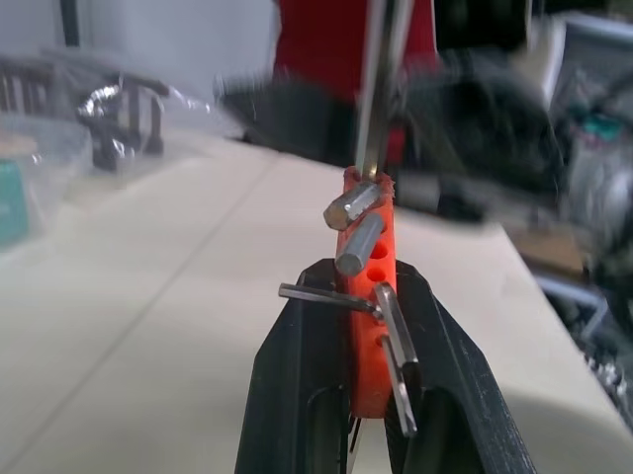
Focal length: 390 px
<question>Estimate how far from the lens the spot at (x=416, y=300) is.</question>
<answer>0.072m.</answer>
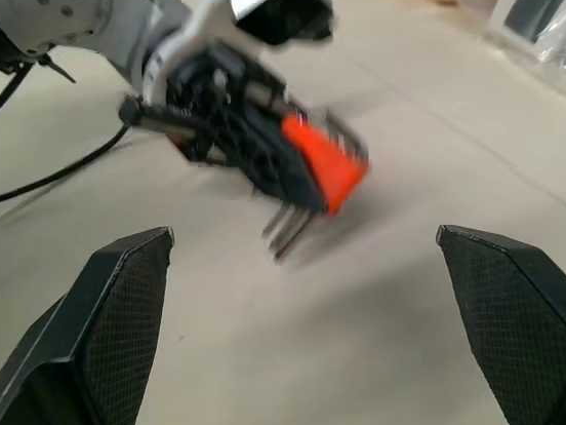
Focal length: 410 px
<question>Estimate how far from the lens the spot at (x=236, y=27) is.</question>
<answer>0.207m.</answer>
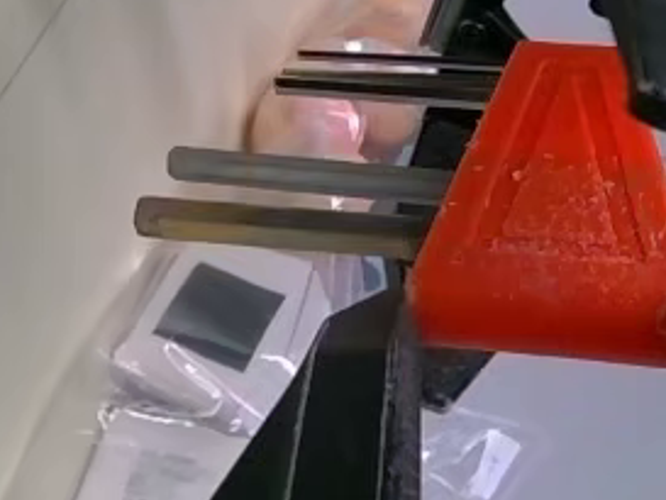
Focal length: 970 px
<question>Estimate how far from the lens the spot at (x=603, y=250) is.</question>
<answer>0.096m.</answer>
